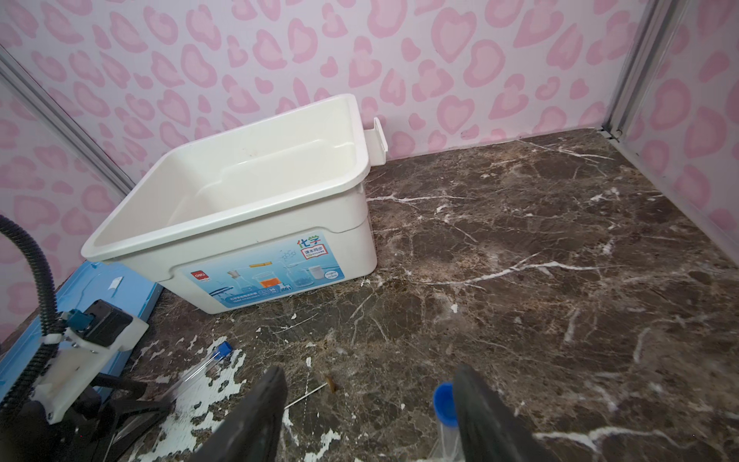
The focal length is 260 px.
Test item: indicate whether the blue cap seen at (445, 409) is located left or right of the gripper. Use a full sentence.
=> In this image, the blue cap seen at (445, 409) sits on the gripper's right.
What is the forward (approach-axis) distance from the jaw tips to the blue cap seen at (445, 409) in millimetres? Use a full sentence.
=> The forward offset of the blue cap seen at (445, 409) from the gripper's fingertips along the gripper's axis is 10 mm.
Would you say the end effector should go up or down, in its camera view, to point directly at the blue cap seen at (445, 409)? Use a full sentence.
=> In this camera frame, the fingers aim at the blue cap seen at (445, 409) once they move down.
